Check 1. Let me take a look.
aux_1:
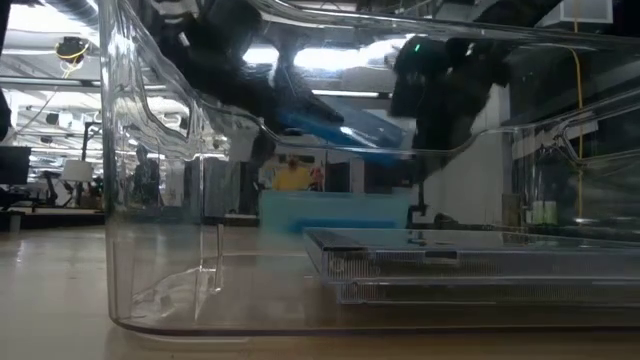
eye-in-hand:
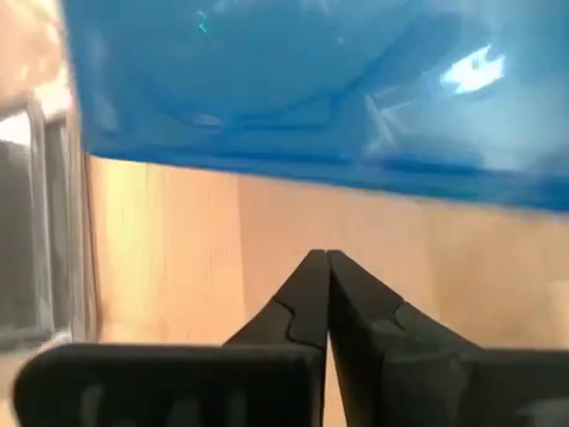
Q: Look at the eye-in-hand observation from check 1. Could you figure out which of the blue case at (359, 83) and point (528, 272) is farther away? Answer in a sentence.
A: The blue case at (359, 83) is further.
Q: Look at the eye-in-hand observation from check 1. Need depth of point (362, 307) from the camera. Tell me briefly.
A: 7.2 centimeters from the camera.
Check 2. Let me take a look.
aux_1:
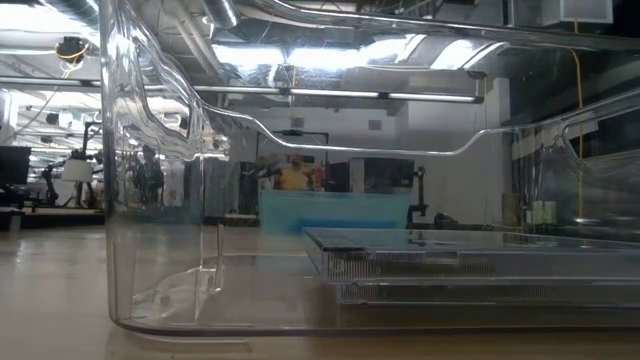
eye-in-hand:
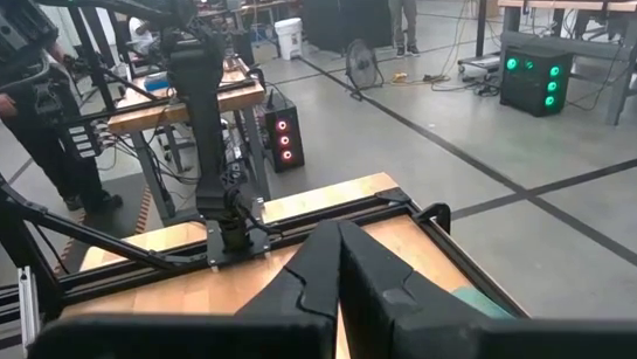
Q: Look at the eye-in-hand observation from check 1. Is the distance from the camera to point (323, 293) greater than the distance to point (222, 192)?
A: no
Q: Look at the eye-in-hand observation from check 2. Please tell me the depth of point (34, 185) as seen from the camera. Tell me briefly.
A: About 310.3 centimeters from the camera.
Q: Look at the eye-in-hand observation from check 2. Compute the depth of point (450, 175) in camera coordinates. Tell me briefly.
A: About 263.8 centimeters.
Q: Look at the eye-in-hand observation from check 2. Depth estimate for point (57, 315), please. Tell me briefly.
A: Estimated at 67.2 centimeters.
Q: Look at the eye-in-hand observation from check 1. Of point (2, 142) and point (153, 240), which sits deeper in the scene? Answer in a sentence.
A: Point (2, 142) lies farther out.
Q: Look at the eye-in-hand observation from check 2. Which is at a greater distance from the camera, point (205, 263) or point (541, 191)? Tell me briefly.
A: Farther: point (541, 191)
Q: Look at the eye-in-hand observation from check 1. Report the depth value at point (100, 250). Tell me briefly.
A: About 22.4 centimeters from the camera.
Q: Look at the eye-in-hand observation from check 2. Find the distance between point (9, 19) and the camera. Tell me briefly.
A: About 29.7 centimeters.
